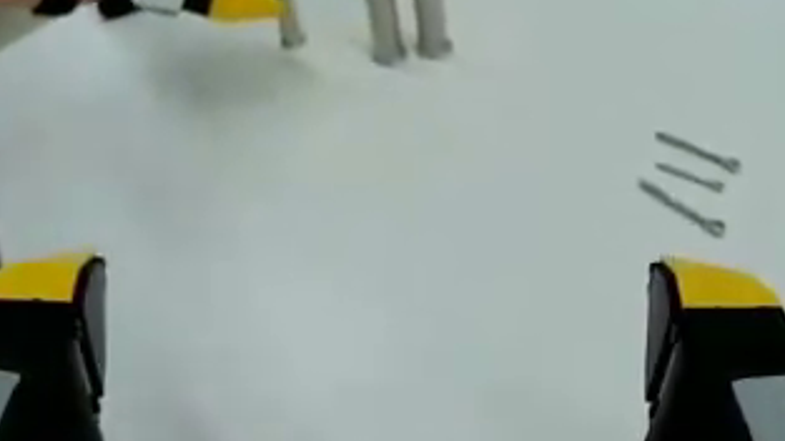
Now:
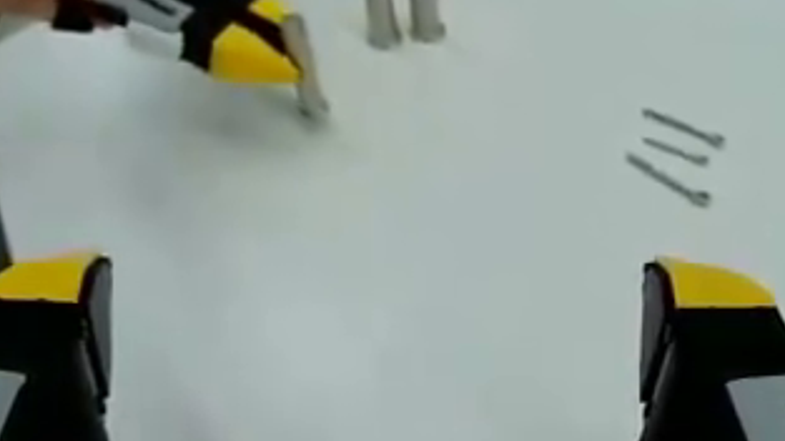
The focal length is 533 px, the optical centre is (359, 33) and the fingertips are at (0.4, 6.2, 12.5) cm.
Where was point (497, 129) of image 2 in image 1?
[505, 149]
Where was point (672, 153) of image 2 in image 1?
[687, 179]
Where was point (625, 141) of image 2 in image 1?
[638, 168]
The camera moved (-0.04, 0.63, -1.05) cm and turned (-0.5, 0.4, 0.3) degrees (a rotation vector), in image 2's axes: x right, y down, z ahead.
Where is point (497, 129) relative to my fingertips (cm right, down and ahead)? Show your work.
In image 1: (505, 149)
Lens distortion: too large to triangulate
Depth by eye ≈ 28.6 cm
Right of the camera ≈ 7.7 cm
Down from the camera ≈ 5.3 cm
Offset = (right, down, depth) - fingertips = (7.7, 5.3, 28.6) - (0.4, 6.2, 12.5) = (7.3, -0.9, 16.1) cm
Is that point where the fingertips would close? no
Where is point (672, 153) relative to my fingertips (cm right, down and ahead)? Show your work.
In image 1: (687, 179)
Lens distortion: too large to triangulate
Depth by eye ≈ 24.1 cm
Right of the camera ≈ 16.5 cm
Down from the camera ≈ 6.3 cm
Offset = (right, down, depth) - fingertips = (16.5, 6.3, 24.1) - (0.4, 6.2, 12.5) = (16.1, 0.1, 11.6) cm
Is that point where the fingertips would close? no
